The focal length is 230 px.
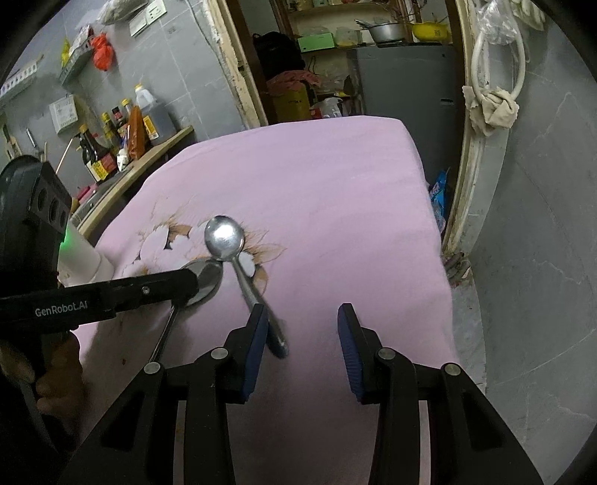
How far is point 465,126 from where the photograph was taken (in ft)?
1.648

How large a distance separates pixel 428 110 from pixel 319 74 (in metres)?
1.080

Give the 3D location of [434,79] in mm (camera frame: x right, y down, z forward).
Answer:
(565, -725, 635)

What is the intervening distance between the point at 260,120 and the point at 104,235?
0.577 m

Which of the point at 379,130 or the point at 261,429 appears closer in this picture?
the point at 261,429

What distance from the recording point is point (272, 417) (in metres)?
0.093

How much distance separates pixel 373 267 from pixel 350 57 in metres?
1.185

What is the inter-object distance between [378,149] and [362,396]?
24.9cm

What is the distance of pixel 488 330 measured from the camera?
0.602 meters

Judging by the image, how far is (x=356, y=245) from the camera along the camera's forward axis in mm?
155

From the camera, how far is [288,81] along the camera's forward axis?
1228 millimetres

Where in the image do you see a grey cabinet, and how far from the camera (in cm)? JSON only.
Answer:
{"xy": [403, 75], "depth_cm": 65.9}

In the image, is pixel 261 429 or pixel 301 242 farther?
pixel 301 242

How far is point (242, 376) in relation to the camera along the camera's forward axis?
7.0cm

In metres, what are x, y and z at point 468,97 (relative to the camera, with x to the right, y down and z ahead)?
(0.442, -0.406, 0.375)

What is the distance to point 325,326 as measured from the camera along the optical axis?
0.121m

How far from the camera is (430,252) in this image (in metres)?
0.136

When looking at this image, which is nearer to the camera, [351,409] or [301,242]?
[351,409]
